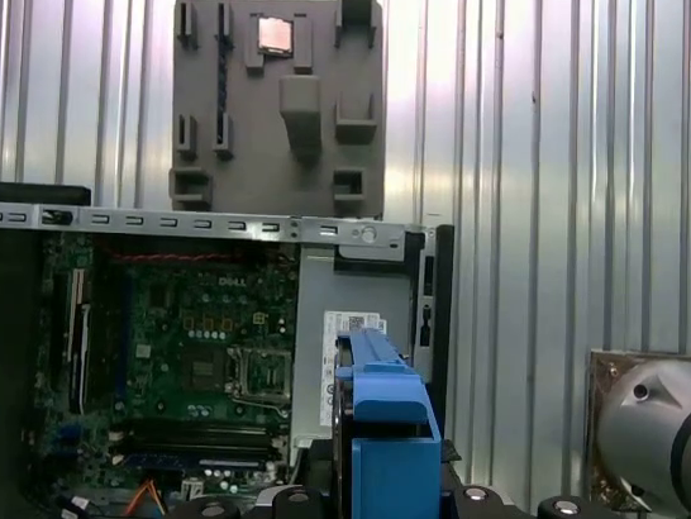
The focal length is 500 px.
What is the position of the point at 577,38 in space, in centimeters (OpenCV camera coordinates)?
(24.4, -23.2, 52.7)

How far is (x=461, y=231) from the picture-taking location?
510 mm

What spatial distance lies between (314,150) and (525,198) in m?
0.220

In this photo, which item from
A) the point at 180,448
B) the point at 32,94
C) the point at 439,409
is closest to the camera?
the point at 439,409

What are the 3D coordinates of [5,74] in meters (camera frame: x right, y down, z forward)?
(-0.342, -0.187, 0.503)

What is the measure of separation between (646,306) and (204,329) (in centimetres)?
44.5

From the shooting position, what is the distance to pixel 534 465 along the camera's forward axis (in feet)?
1.644

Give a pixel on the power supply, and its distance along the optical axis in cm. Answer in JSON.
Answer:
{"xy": [367, 282], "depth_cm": 34.3}

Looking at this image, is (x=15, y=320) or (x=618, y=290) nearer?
(x=15, y=320)

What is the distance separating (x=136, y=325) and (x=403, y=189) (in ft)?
0.959

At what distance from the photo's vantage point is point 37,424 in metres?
0.464

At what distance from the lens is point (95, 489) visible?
46.5 centimetres

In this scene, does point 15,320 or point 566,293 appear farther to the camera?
point 566,293

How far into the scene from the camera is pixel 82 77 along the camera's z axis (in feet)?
1.655

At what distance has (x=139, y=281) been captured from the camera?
1.563ft

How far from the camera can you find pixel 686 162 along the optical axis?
0.523 metres

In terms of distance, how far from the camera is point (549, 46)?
52.4cm

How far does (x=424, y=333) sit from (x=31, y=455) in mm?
392

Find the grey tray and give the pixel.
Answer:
(279,100)
